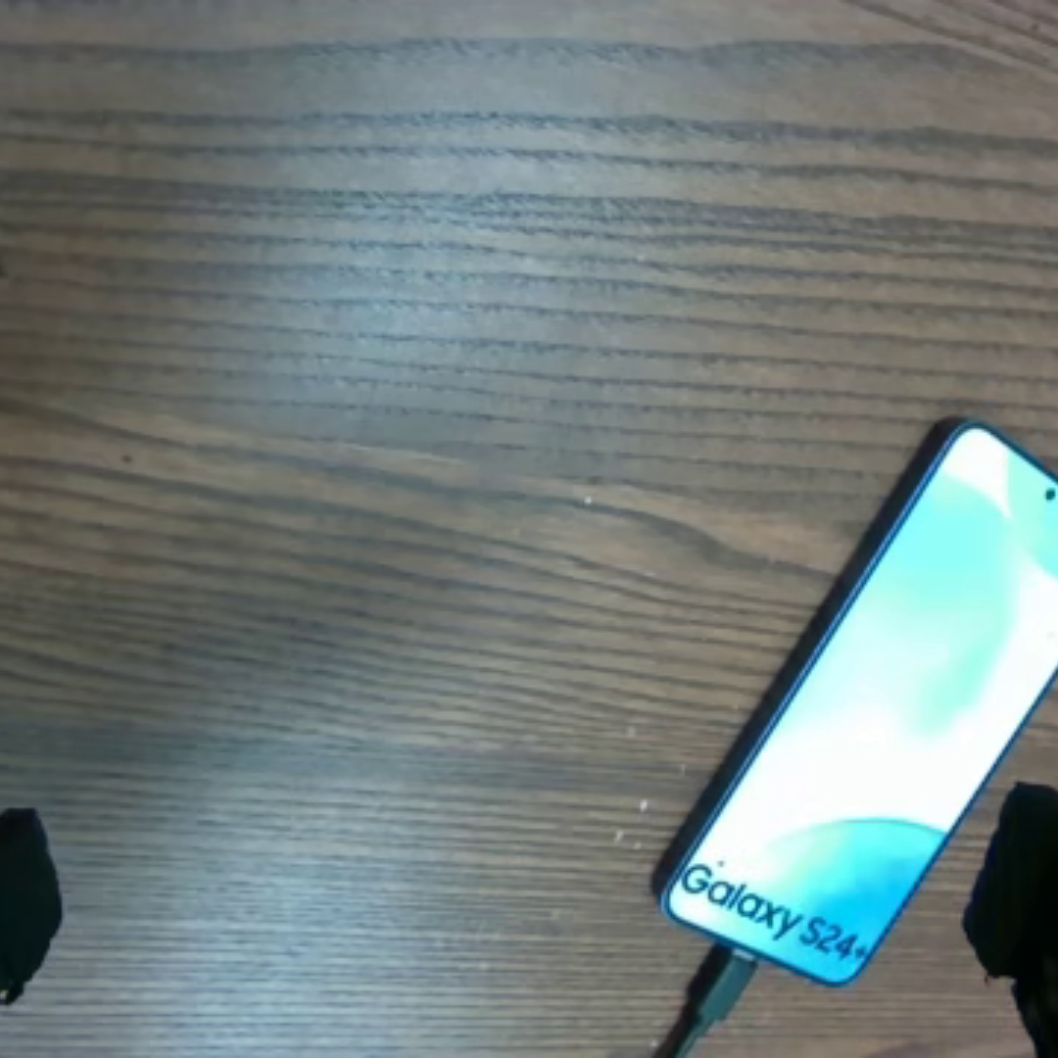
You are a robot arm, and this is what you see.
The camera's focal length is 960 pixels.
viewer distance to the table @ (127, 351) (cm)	20.0
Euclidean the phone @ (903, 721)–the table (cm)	22.0
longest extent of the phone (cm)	15.6
